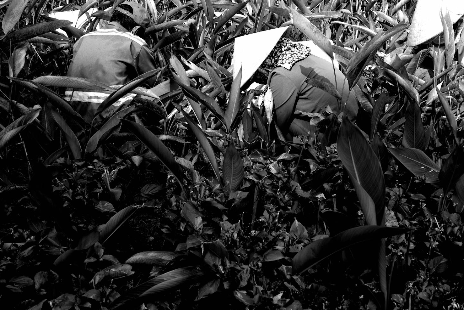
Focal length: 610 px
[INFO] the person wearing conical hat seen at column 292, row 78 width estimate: 0.41 m
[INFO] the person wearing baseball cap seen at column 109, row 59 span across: 0.49 m
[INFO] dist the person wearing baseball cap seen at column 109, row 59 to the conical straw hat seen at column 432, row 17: 1.78 m
